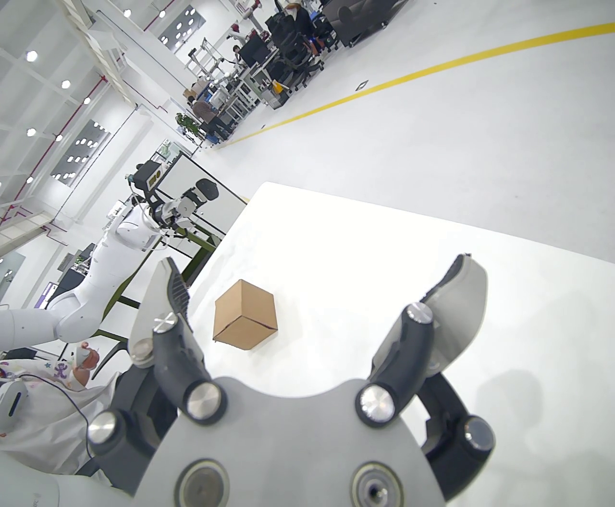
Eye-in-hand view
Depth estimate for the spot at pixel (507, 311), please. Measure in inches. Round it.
8

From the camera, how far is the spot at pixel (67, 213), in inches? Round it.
184

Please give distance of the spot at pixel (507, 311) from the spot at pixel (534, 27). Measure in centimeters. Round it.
200

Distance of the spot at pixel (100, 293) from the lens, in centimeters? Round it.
55

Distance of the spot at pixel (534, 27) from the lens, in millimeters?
1159

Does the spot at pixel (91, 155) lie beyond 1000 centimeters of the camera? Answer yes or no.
No

